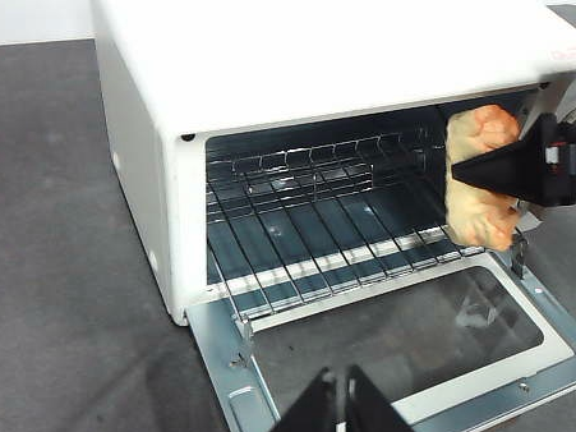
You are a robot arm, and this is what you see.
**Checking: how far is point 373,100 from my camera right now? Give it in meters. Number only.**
0.352

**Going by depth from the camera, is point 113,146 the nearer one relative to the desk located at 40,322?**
Nope

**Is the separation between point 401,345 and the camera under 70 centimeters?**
Yep

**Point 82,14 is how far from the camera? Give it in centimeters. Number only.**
72.7

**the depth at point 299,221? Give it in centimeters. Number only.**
53.0

